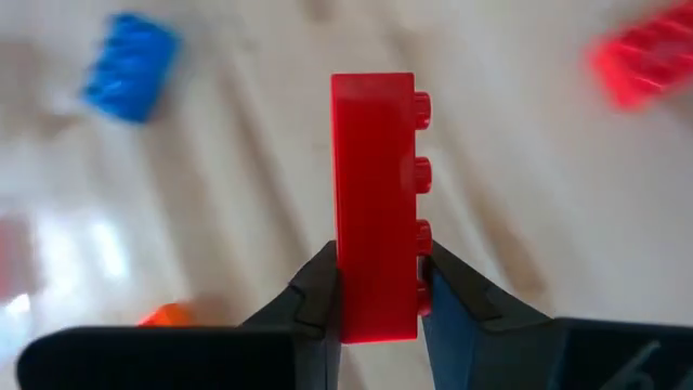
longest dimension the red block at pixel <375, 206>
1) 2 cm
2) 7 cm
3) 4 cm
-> 2
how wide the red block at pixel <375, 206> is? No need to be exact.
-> 2 cm.
